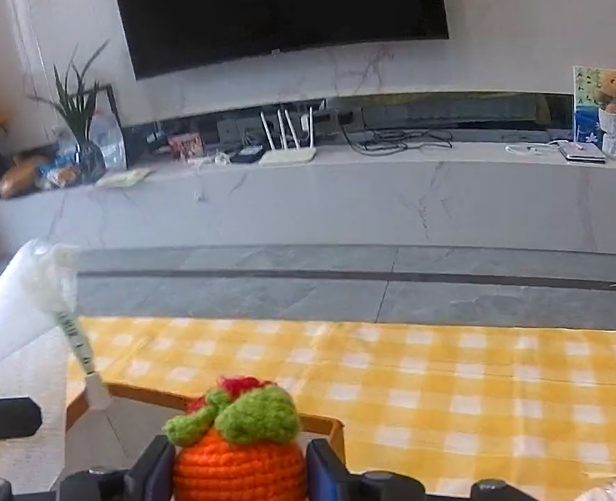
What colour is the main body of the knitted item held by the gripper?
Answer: The main body of the knitted item is orange.
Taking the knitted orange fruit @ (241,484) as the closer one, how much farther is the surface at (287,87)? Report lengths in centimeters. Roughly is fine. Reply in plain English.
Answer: The front-to-back separation from the knitted orange fruit @ (241,484) back to the surface at (287,87) is 177 centimetres.
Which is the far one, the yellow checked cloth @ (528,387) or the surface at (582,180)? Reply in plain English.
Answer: Of the yellow checked cloth @ (528,387) and the surface at (582,180), the more remote from the camera is the surface at (582,180).
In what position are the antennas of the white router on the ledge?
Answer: Raised upward
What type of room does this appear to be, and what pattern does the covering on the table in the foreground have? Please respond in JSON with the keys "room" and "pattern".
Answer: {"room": "living room", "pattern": "checked"}
